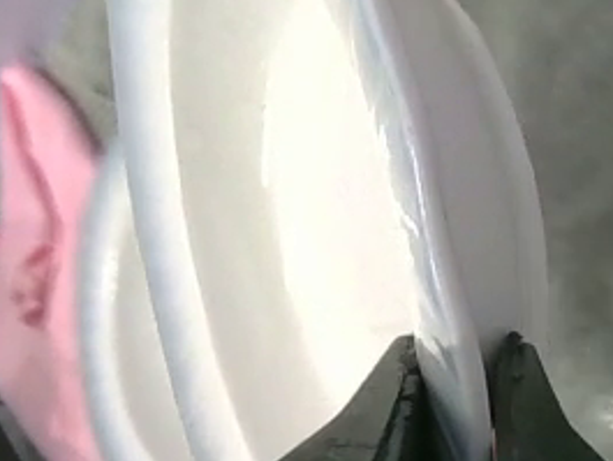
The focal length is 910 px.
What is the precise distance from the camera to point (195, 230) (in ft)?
0.889

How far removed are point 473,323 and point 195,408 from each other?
17.1cm

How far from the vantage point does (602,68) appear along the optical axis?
0.273 meters

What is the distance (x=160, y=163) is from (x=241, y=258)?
3.6 centimetres

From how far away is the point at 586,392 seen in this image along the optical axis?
28.0cm

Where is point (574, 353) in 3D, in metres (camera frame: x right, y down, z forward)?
(0.086, 0.040, 0.283)

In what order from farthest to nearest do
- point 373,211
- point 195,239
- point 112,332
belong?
1. point 112,332
2. point 195,239
3. point 373,211

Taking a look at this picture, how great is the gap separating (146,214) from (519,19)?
137 mm

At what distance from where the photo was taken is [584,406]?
0.281 metres

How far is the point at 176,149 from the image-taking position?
26.8cm

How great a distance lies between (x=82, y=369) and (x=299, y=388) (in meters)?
0.293

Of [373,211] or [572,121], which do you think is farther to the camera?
[572,121]

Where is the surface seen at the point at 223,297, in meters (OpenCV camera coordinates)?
(-0.023, 0.019, 0.269)

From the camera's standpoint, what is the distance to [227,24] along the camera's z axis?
239 mm

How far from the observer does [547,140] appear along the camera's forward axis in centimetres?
29.3

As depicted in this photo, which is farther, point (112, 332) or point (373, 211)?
point (112, 332)

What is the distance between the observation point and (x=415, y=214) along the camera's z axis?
116 mm

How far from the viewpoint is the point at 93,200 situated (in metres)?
0.498

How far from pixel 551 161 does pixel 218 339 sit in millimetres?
120

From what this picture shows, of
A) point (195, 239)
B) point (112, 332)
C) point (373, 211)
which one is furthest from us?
point (112, 332)

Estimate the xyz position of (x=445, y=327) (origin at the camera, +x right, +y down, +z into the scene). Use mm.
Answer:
(18, 12, 115)

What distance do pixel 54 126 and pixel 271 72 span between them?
0.433 metres
